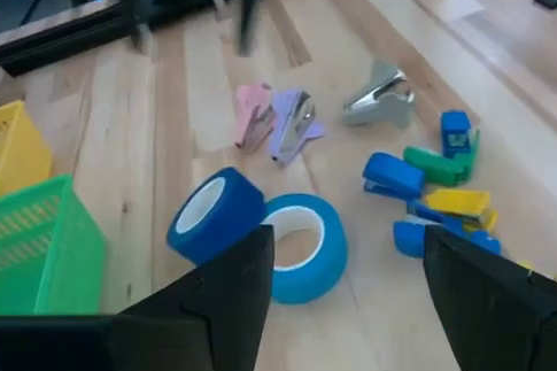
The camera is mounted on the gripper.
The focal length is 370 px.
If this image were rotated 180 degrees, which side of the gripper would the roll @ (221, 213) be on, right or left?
right
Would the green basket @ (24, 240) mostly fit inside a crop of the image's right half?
no
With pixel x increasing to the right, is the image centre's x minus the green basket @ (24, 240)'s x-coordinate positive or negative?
positive
